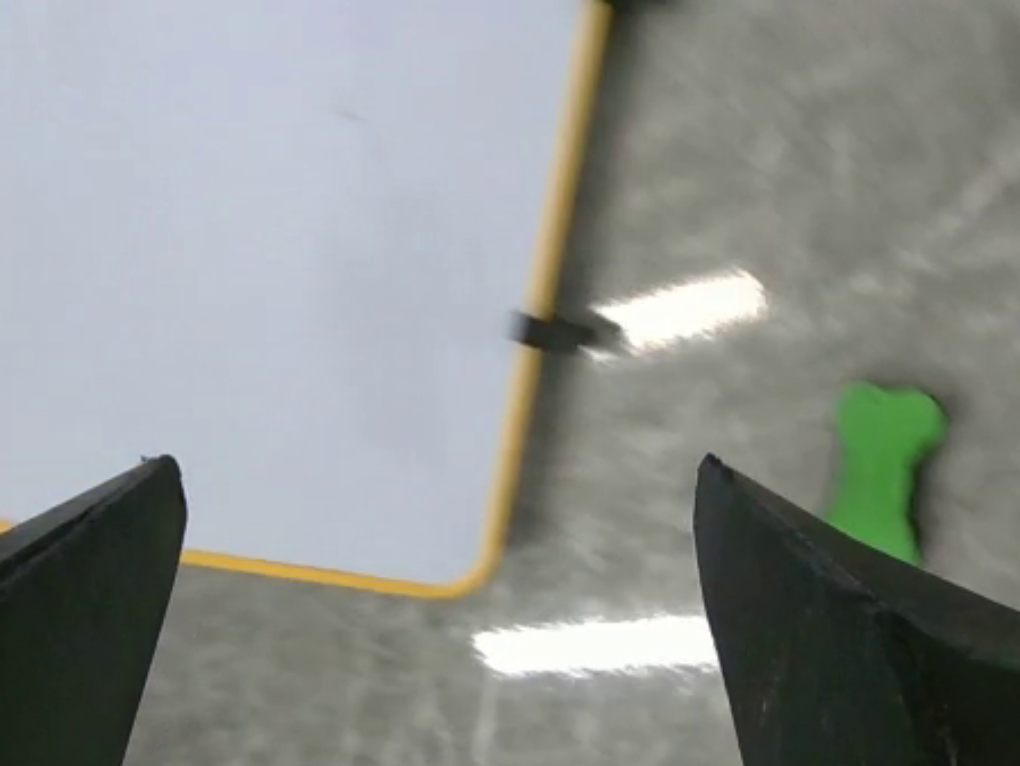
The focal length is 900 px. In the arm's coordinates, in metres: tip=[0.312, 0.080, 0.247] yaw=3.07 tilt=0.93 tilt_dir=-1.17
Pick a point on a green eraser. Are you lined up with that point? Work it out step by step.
Green eraser: pixel (889, 428)
Going straight down, the gripper lands at: (787, 376)
Error right in the image ~ 0.040 m
Error up in the image ~ -0.016 m
Image right, in the arm's axes = (cos(yaw), sin(yaw)) = (cos(3.07), sin(3.07)) = (-0.997, 0.072)
Image up, in the arm's axes = (-sin(yaw), cos(yaw)) = (-0.072, -0.997)
Move = error right * image right + error up * image up = 0.040 * (-0.997, 0.072) + (-0.016) * (-0.072, -0.997) = (-0.039, 0.019) m
New position = tip + move = (0.312, 0.080) + (-0.039, 0.019) = (0.273, 0.099) m
Distance to move = sqrt((-0.039)**2 + 0.019**2) = 0.043 m
Lined up (within 0.02 m)? 0.043 >= 0.02, so no
